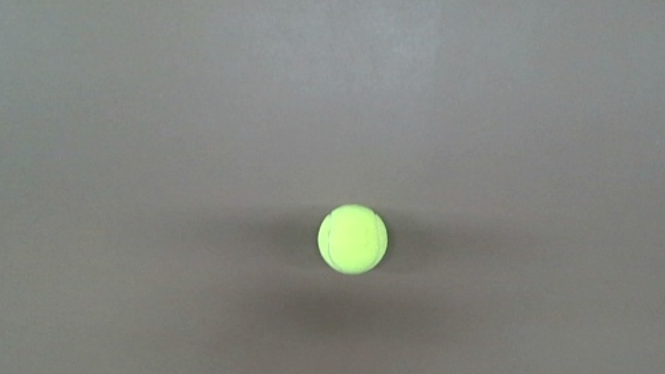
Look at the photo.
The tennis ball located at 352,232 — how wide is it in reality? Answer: The tennis ball located at 352,232: about 6.4 cm.
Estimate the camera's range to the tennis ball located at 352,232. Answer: That's 47.1 cm.
